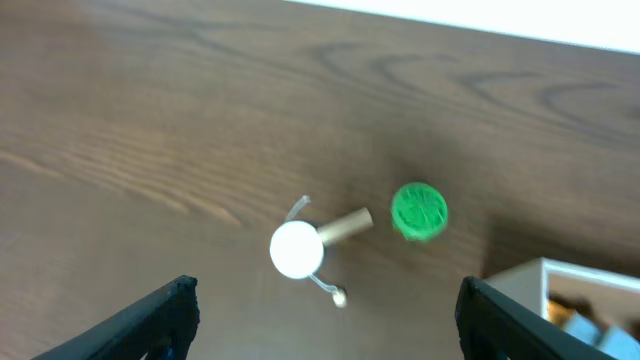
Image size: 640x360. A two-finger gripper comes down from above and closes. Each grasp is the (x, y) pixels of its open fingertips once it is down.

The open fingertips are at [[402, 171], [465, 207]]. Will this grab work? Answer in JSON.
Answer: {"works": false, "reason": "slips"}

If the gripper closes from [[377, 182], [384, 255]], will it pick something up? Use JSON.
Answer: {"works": false, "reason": "slips"}

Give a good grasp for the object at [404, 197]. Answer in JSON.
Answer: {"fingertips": [[384, 196], [448, 236]]}

